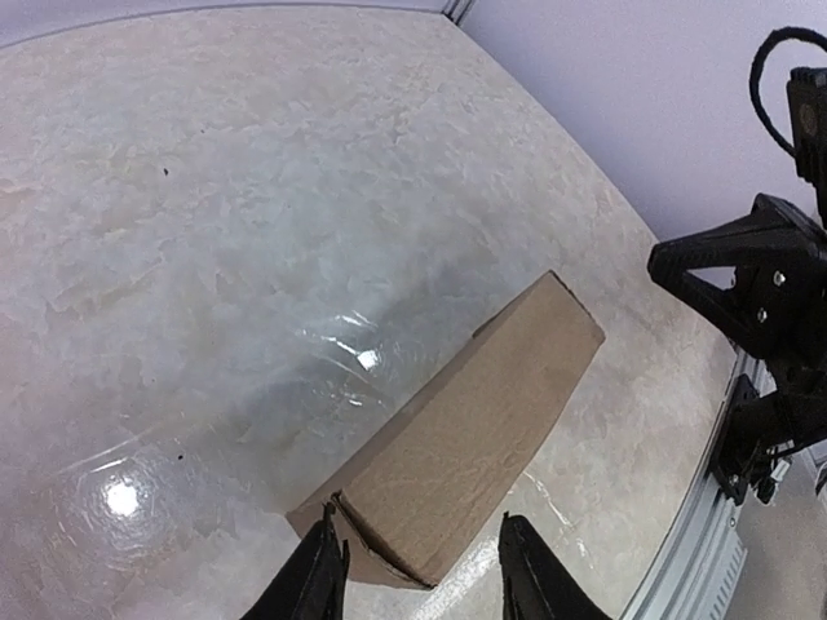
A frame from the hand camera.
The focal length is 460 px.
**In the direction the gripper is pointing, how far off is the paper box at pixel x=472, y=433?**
Estimated 79mm.

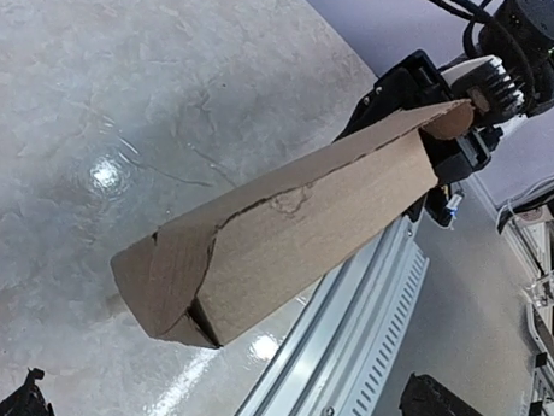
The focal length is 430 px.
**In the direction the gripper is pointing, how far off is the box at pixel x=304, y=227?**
Estimated 92mm.

